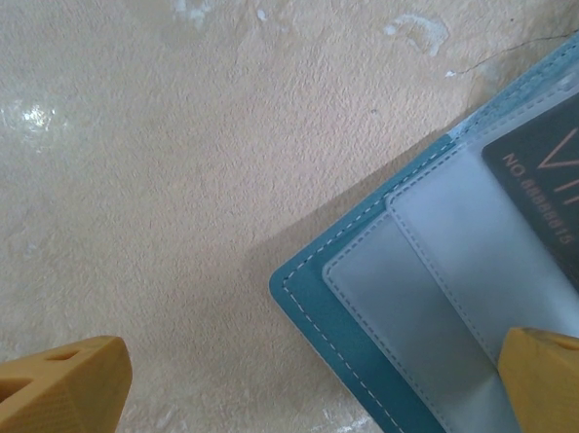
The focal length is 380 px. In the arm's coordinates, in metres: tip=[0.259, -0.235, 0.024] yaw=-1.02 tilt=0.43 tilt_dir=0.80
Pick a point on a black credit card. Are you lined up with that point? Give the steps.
Black credit card: pixel (558, 165)
Spot straight below the gripper: (313, 340)
Error right in the picture ≈ 0.056 m
Error up in the picture ≈ 0.045 m
Picture right, in the arm's axes = (cos(yaw), sin(yaw)) = (cos(-1.02), sin(-1.02)) = (0.523, -0.852)
Picture up, in the arm's axes = (-sin(yaw), cos(yaw)) = (0.852, 0.523)
Move = error right · picture right + error up · picture up = 0.056 · (0.523, -0.852) + 0.045 · (0.852, 0.523) = (0.068, -0.024) m
Goal = tip + move = (0.259, -0.235) + (0.068, -0.024) = (0.327, -0.259) m
Length of the move = √(0.068² + (-0.024)²) = 0.072 m
Lined up (within 0.02 m)? 0.072 ≥ 0.02, so no
